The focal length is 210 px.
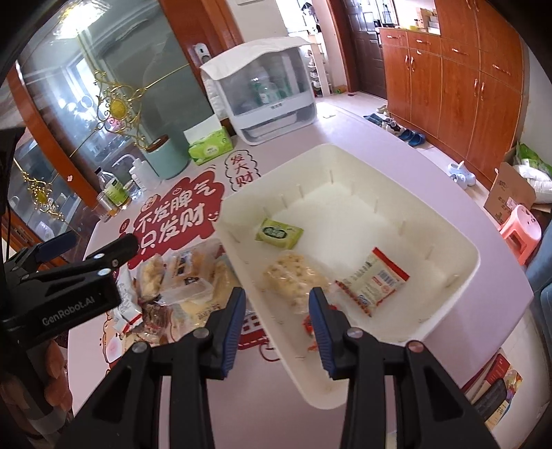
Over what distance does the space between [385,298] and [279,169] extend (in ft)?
0.834

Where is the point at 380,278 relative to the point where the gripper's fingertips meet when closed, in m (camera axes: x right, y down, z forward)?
(0.136, 0.018, 0.123)

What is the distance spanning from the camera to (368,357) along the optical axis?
6.2 cm

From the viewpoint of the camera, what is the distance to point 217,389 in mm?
237

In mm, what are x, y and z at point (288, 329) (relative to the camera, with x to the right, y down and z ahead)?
(15, 120, 257)

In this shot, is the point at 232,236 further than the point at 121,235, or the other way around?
the point at 121,235

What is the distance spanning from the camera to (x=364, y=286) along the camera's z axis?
0.832ft

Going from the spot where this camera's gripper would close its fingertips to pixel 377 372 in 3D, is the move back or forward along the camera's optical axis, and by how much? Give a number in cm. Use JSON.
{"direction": "back", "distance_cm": 7.5}

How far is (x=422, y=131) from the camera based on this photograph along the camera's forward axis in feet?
4.667

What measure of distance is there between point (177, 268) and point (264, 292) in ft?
0.454

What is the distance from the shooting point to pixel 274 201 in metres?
0.371

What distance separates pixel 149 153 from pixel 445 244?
30.85 inches

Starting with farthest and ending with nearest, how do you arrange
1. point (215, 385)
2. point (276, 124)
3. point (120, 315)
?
point (276, 124), point (120, 315), point (215, 385)

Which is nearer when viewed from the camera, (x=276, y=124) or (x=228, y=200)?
(x=228, y=200)

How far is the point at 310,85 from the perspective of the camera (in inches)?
18.98

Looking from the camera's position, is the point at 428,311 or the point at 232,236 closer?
the point at 428,311

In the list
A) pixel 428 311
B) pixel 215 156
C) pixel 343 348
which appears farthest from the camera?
pixel 215 156

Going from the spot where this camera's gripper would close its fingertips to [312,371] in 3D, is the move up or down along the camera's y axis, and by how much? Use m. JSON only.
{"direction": "down", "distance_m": 0.126}

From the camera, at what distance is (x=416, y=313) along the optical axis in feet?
0.728

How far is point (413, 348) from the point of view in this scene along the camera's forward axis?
6.3cm

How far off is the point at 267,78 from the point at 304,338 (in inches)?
23.43

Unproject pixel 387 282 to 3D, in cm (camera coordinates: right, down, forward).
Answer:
(14.6, 5.8, 24.7)

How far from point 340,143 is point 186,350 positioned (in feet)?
1.771

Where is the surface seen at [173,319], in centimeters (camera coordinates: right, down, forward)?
(-18.5, 14.7, 32.6)

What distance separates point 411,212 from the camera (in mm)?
249

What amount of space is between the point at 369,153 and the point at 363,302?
1.158 feet

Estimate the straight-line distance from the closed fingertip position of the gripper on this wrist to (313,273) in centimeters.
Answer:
15.1
